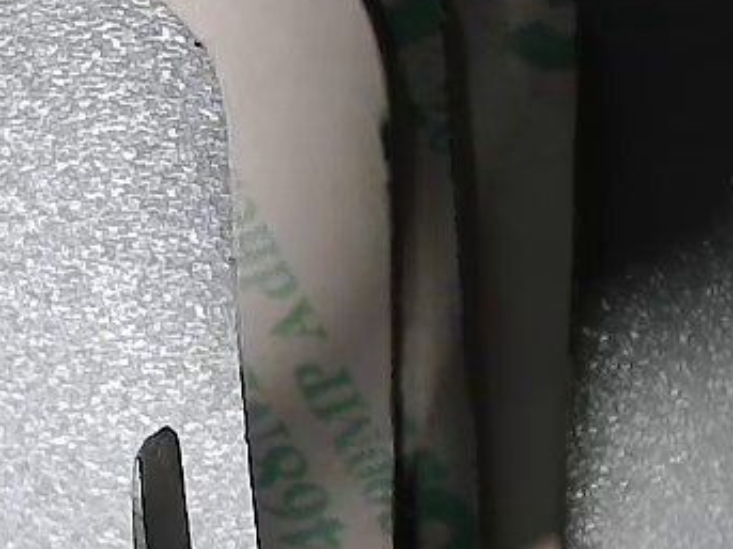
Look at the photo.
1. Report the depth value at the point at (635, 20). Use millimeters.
Roughly 125mm.
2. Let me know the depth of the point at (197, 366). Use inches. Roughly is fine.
6in from the camera.
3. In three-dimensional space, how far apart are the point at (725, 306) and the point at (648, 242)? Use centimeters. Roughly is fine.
Close to 1cm.
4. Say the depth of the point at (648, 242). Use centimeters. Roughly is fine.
Around 14cm.
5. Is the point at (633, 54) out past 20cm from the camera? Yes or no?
no
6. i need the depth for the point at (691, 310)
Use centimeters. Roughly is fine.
It's about 14cm away.
